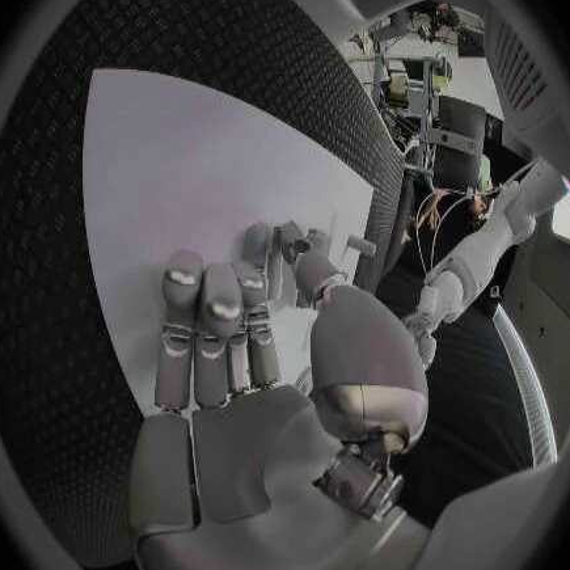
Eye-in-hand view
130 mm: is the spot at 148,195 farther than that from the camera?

No.

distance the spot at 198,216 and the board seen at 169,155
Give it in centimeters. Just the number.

3.4

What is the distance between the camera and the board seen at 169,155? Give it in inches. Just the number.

2.8

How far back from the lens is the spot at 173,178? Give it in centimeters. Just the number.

7.8

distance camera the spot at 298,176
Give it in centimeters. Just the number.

14.9

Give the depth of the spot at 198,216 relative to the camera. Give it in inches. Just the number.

3.8

